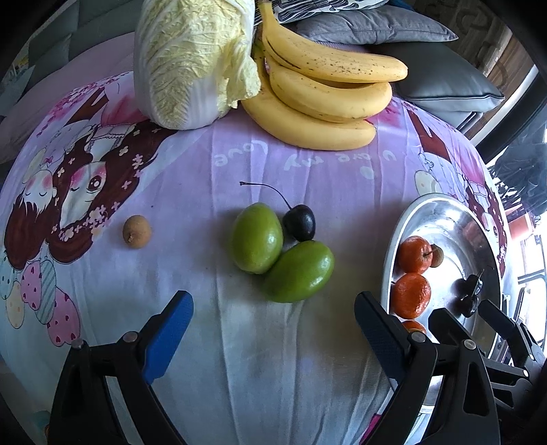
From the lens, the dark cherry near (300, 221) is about 16 cm away.
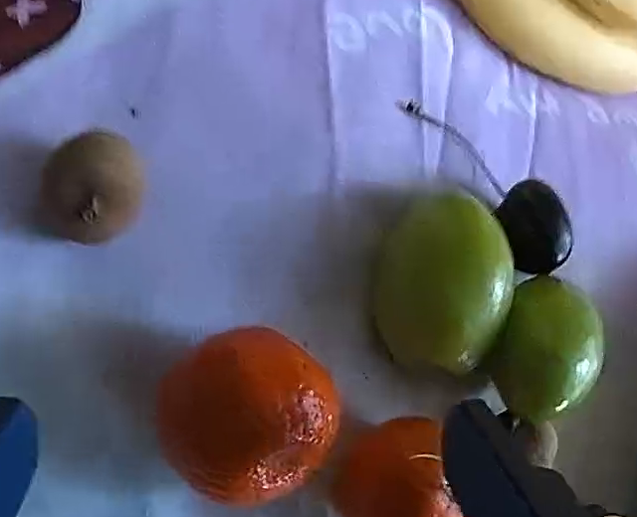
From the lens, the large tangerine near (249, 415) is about 12 cm away.
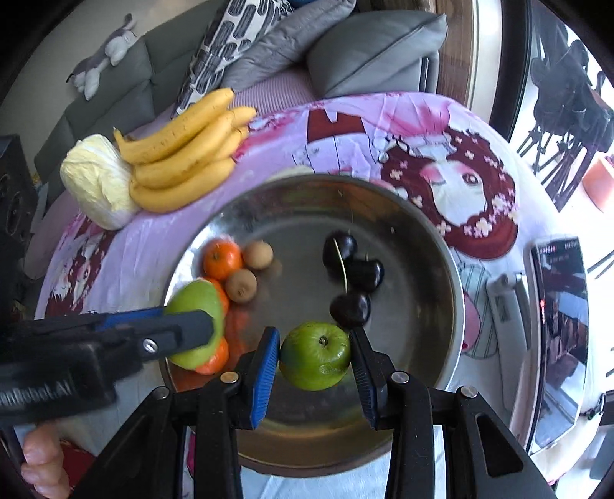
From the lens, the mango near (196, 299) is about 12 cm away.
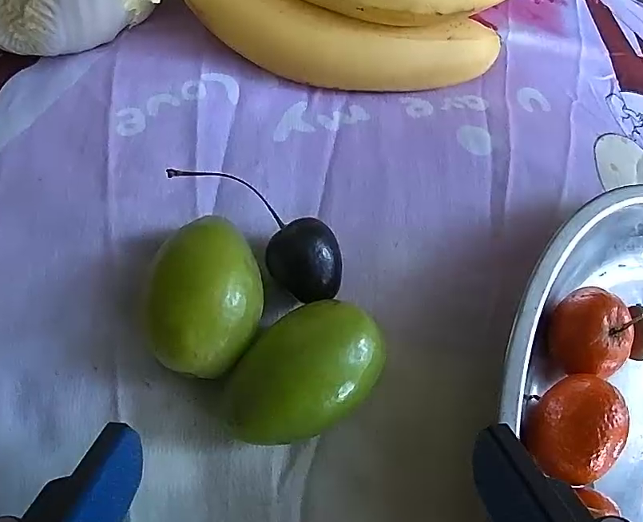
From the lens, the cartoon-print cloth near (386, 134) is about 21 cm away.
